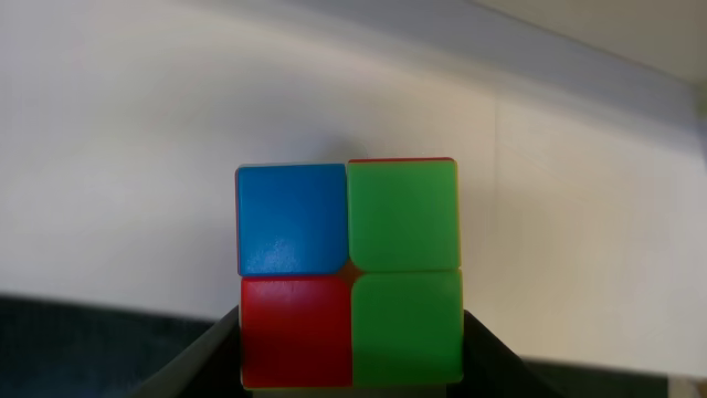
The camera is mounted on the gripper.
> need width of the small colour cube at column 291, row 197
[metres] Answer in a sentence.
A gripper closing on the small colour cube at column 291, row 197 needs an opening of about 0.024 metres.
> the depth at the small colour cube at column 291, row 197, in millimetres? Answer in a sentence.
Measured from the camera, the small colour cube at column 291, row 197 is 79 millimetres away.
